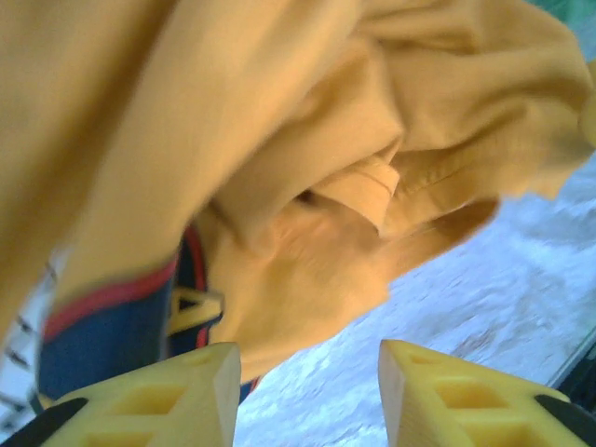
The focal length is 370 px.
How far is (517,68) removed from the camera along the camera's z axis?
13.4cm

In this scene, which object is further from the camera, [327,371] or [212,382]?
[327,371]

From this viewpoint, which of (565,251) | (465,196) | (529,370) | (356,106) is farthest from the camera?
(565,251)

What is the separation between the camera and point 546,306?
0.313 m

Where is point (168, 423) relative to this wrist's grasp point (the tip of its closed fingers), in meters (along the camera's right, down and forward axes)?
(-0.022, -0.004, -0.036)

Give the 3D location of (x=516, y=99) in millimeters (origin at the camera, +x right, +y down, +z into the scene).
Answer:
(82, -48, 138)

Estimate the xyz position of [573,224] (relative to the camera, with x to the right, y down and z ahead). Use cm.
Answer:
(25.6, 0.1, 34.1)

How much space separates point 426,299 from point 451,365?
6.77 inches

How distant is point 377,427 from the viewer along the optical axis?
0.214 m

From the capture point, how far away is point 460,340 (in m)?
0.254

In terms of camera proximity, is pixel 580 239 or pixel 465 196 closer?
pixel 465 196

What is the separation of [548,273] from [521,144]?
9.11 inches

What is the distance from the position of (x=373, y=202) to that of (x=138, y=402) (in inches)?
3.81

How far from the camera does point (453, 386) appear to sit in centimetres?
7.0

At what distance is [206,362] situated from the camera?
0.078 meters

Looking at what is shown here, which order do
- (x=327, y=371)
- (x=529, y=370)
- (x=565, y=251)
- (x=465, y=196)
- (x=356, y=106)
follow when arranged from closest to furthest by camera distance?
1. (x=356, y=106)
2. (x=465, y=196)
3. (x=327, y=371)
4. (x=529, y=370)
5. (x=565, y=251)

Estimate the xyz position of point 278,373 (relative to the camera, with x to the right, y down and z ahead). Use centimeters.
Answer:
(-1.2, 7.5, 18.2)

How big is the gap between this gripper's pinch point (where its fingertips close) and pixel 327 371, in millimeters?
114

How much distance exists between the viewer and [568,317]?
33.2 centimetres

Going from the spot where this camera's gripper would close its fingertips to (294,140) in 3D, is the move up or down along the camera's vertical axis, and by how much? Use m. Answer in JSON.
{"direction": "up", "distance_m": 0.063}

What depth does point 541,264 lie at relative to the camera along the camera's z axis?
31.1 cm

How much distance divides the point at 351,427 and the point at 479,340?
121 mm

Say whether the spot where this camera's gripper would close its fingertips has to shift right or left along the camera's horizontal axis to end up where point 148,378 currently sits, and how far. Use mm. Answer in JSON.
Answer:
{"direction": "left", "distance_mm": 32}

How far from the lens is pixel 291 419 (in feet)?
0.607

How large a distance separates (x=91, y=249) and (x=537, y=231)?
0.337 metres

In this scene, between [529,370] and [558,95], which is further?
[529,370]
